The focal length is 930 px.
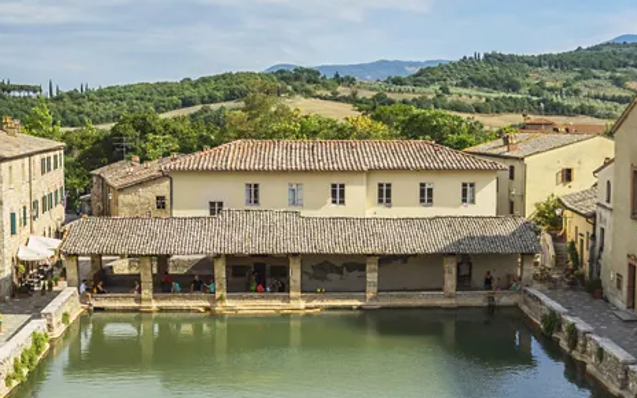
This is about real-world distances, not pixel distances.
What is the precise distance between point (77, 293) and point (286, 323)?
8488mm

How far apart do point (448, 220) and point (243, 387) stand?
646 inches

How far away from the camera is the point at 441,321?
35.4 m

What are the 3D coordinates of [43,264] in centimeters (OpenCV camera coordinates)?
(-1285, 305, 4337)

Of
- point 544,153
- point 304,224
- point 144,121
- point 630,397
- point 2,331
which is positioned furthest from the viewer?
point 144,121

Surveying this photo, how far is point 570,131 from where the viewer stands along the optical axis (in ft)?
235

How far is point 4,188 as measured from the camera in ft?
118

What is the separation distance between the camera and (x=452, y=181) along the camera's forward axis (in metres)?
42.8

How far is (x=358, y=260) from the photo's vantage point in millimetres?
39737

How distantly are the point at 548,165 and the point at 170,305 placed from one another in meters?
22.1

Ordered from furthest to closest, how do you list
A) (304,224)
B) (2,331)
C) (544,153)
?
(544,153)
(304,224)
(2,331)

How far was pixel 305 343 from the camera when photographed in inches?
1252

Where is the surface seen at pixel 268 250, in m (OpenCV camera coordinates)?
(-2.02, 2.08, 37.53)

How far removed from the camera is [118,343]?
1258 inches

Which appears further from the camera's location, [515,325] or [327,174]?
[327,174]

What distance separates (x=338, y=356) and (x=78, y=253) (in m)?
12.9

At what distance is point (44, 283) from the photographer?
128 ft

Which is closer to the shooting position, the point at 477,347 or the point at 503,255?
the point at 477,347

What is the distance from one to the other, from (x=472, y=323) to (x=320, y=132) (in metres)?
36.3

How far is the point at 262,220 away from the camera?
3962 centimetres

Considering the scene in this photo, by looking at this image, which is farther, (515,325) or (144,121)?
(144,121)

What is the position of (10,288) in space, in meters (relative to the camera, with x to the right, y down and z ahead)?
(-12.19, 3.56, 36.68)

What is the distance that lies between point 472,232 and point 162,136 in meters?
39.3
